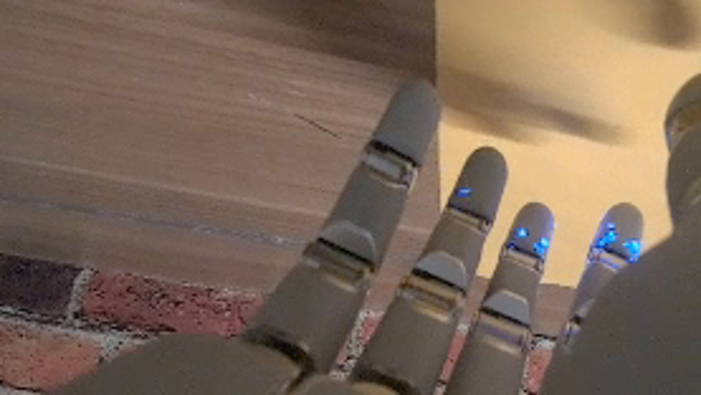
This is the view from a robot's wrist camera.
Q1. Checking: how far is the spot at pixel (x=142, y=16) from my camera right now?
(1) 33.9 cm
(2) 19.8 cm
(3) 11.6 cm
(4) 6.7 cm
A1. 2

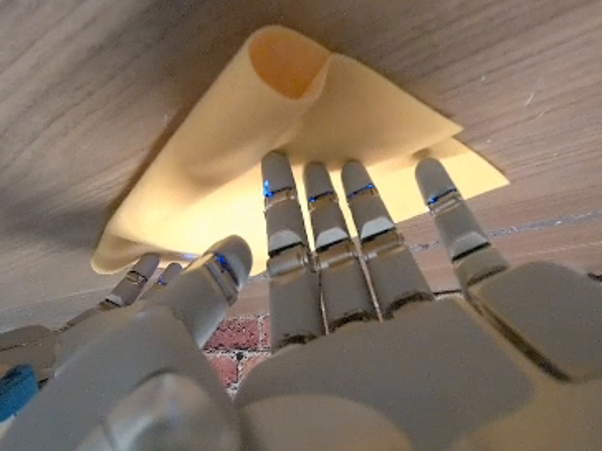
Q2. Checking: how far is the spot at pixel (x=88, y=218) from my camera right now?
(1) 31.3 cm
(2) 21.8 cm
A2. 2

